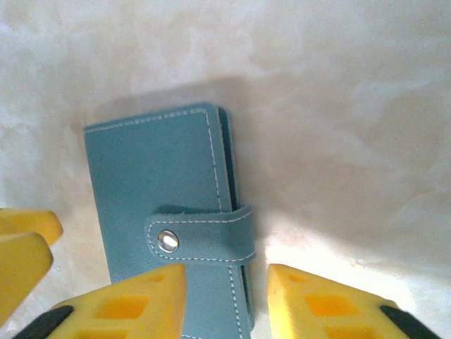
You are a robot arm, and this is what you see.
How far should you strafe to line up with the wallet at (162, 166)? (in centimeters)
left by 2.6 cm
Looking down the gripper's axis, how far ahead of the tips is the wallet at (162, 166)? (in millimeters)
35 mm
